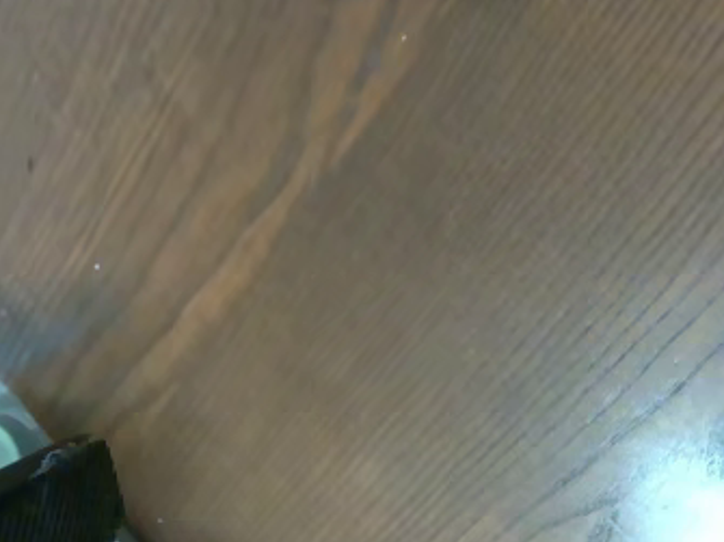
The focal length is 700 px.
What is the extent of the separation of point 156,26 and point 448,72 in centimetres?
14.2

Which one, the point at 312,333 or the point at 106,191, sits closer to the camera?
the point at 312,333

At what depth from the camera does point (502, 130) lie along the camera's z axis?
0.878 feet

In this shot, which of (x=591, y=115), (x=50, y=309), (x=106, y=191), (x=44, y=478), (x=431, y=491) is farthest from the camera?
(x=50, y=309)

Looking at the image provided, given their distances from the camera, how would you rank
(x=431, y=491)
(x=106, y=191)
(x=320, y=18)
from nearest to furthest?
(x=320, y=18)
(x=431, y=491)
(x=106, y=191)

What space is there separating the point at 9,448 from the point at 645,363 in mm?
332

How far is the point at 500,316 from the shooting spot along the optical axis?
0.283 metres

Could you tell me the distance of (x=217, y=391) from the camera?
35.4 centimetres

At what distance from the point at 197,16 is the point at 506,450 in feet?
0.763

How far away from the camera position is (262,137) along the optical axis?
0.314 m

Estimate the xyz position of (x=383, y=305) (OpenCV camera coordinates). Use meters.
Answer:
(0.010, 0.015, 0.305)

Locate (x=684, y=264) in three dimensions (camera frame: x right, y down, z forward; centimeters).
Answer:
(11.9, -0.2, 24.8)

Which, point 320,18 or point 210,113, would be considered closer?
point 320,18

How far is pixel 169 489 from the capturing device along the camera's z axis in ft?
1.245

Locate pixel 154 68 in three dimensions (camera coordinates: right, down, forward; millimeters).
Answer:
(-94, -94, 332)

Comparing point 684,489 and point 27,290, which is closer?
point 684,489

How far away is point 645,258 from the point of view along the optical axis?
25.4 cm

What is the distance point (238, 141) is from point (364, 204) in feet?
0.218

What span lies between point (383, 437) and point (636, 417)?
111 mm

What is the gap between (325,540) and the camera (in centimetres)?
34.4

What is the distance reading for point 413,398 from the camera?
30.8 cm

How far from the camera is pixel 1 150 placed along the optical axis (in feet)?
1.256

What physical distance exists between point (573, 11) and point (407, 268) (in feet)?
0.398
